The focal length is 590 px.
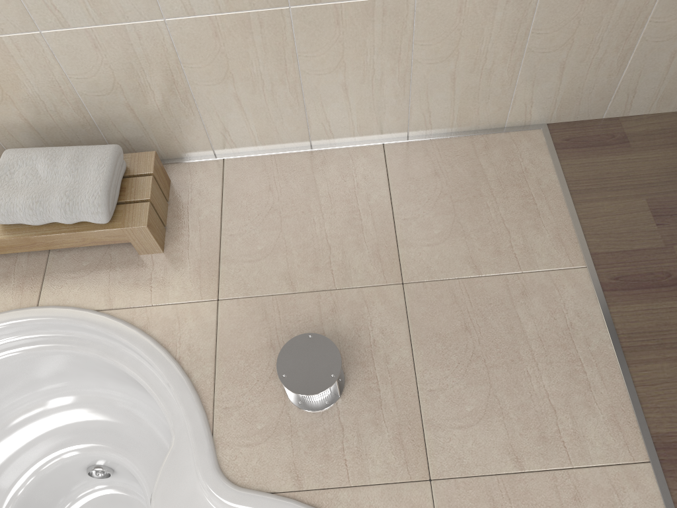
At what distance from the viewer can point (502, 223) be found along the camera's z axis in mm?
1647

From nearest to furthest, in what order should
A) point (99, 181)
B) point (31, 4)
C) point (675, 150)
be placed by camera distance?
point (31, 4) < point (99, 181) < point (675, 150)

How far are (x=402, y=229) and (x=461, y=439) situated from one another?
0.59 m

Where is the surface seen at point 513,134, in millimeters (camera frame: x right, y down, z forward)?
(539, -368, 1807)

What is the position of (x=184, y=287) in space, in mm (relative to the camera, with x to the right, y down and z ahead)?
(-421, 92, 1607)

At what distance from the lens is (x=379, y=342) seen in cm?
149

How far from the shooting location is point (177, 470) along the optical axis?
141 cm

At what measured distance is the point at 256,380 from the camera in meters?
1.46

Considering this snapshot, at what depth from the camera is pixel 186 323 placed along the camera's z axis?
1.55 metres

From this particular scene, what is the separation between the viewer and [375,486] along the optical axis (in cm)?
132

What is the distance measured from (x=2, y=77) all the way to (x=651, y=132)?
1842 mm

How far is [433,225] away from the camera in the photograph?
1.66 m

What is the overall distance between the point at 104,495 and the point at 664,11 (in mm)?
2195

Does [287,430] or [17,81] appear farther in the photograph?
[17,81]

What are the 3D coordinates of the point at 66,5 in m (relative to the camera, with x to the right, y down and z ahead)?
(-0.63, -0.58, 1.36)

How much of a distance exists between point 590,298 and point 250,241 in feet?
3.03

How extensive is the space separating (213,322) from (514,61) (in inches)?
42.2

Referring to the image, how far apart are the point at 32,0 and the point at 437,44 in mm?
978

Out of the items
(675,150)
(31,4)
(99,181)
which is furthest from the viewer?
(675,150)

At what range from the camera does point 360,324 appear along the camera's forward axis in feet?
4.98

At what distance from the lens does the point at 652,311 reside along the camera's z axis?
149cm

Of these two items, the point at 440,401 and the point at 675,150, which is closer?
the point at 440,401

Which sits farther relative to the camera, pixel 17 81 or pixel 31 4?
pixel 17 81
